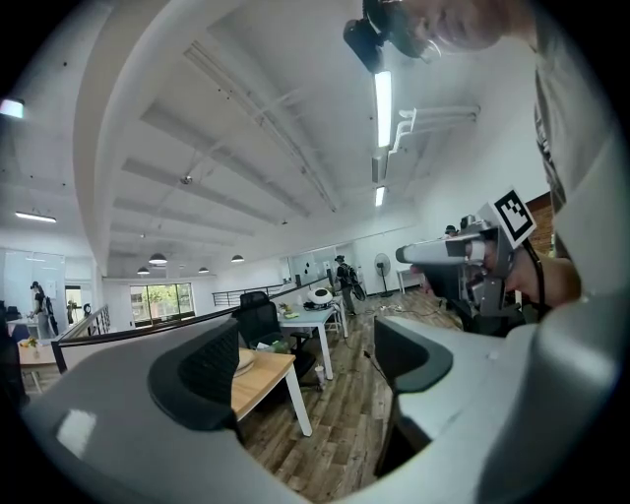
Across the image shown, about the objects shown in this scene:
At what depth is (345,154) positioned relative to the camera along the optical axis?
286.5 centimetres

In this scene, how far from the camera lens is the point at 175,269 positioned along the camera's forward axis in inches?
207.74

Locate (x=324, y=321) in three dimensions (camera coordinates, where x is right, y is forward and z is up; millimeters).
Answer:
(123, 1566, -800)

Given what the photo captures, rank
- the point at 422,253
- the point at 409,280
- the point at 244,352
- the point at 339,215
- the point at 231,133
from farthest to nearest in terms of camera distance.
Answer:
the point at 339,215
the point at 409,280
the point at 231,133
the point at 244,352
the point at 422,253

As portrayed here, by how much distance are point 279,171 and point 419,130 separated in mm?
3014

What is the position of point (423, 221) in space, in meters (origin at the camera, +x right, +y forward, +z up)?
(3.847, 4.438, 0.988)

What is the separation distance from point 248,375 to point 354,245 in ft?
17.793

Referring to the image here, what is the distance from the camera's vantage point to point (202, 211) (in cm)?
411.6

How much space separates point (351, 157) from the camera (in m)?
2.974

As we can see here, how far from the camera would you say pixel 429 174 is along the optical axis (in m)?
3.274

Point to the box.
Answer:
[241, 360]

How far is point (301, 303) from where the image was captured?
2465mm

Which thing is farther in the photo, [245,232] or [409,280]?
[245,232]

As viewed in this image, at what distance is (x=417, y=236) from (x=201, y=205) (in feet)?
23.994

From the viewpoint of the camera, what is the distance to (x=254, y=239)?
6.946 metres

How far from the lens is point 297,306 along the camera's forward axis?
2309 millimetres

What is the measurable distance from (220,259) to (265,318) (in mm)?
7420

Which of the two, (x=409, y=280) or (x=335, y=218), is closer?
(x=409, y=280)
